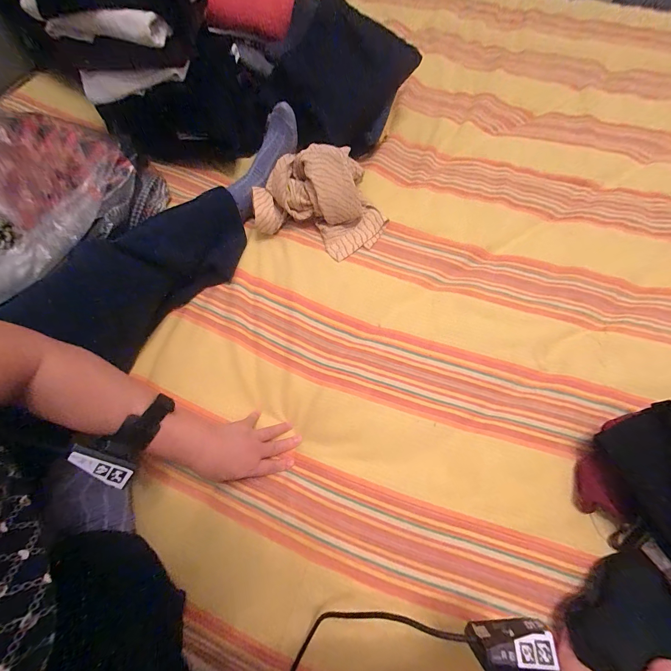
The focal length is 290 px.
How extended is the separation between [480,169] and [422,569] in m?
0.728

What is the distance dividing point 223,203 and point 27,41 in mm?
630

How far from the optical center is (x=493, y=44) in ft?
2.538

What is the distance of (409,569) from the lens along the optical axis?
37.5 centimetres

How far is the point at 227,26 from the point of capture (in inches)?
22.47

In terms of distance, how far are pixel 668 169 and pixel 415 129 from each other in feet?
1.746

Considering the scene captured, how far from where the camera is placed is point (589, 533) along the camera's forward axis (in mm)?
387

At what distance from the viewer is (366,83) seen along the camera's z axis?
0.557 m

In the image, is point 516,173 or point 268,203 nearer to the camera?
point 268,203

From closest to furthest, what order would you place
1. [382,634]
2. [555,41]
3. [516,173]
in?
[382,634] → [516,173] → [555,41]

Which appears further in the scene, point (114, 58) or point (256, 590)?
point (114, 58)

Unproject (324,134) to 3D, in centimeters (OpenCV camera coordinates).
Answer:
(-2.3, -42.7, 62.0)

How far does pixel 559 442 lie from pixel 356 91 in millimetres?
708

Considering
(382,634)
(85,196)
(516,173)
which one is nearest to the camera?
(382,634)

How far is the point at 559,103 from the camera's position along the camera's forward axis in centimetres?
70.1

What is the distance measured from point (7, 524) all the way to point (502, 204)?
2.684 ft

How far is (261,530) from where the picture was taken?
0.402 meters

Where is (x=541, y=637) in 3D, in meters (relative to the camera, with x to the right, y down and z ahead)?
(0.179, 0.262, 0.253)

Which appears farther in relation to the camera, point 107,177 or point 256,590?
point 107,177

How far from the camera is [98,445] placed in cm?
31.9

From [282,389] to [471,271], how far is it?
0.403 m

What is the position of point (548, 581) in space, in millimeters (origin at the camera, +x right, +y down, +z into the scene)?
(268, 310, 367)

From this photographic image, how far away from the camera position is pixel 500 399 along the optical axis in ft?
1.498
